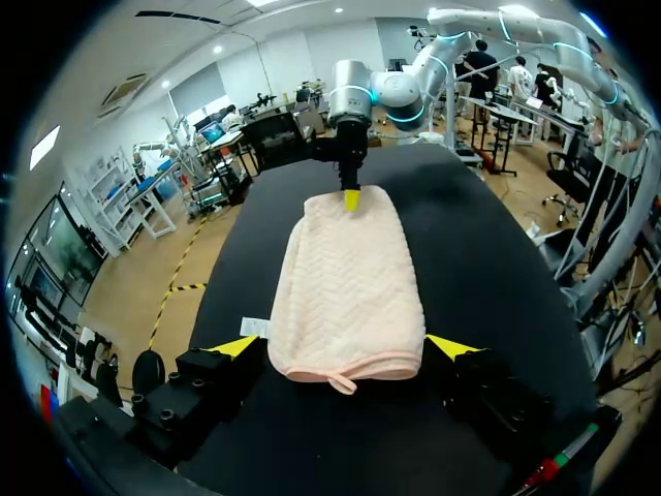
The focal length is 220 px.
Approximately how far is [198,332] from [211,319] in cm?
3.5

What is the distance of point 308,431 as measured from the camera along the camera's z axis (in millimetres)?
200

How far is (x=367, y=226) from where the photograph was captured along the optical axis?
0.36 metres

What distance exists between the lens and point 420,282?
0.32 m

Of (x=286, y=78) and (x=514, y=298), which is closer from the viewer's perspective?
(x=514, y=298)

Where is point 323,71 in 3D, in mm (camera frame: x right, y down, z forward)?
(-287, -3401, 2974)

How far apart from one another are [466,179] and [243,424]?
690 millimetres

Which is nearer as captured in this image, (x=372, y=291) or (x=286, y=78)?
(x=372, y=291)

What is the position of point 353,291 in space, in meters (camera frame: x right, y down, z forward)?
(0.019, 0.048, 0.289)

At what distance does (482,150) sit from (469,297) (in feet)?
7.85

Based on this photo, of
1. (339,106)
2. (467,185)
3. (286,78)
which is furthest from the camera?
(286,78)

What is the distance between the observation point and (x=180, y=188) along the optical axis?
9.067 feet

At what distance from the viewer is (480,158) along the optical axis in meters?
1.71

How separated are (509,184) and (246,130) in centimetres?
236.9

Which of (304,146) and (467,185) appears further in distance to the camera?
(304,146)

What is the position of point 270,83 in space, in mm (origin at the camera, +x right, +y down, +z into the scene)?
(-1293, -3231, 2993)

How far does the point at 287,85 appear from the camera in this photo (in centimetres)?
306.4

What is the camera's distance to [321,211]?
1.376ft

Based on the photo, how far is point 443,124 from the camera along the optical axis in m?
2.75

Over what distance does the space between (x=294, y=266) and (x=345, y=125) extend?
28.0cm

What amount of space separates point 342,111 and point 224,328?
447mm

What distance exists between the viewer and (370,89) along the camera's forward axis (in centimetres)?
37.1

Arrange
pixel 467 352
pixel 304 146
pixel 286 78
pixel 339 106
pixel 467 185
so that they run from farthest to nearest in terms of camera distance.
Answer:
pixel 286 78 → pixel 304 146 → pixel 467 185 → pixel 339 106 → pixel 467 352
